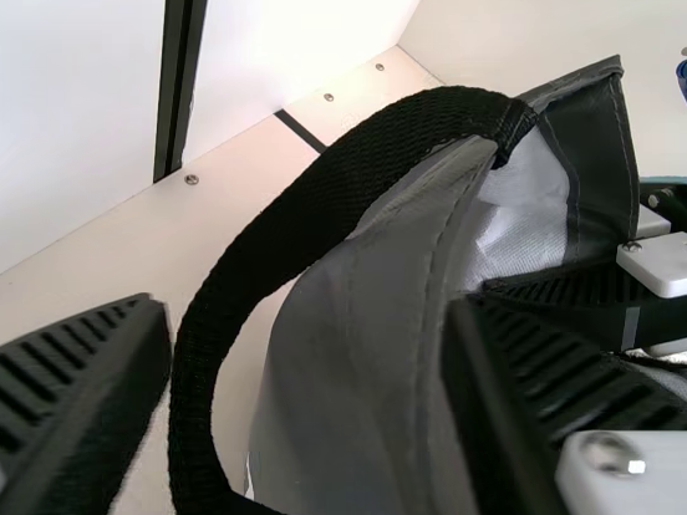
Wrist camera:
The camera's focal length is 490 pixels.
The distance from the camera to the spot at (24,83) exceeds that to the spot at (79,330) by twenty-one centimetres.
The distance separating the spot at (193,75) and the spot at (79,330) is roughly thirty-nine centimetres.
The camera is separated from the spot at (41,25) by twenty-nine centimetres.
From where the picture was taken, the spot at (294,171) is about fifty-nine centimetres away.
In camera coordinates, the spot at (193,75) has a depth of forty-three centimetres.
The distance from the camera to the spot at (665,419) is eight centimetres.
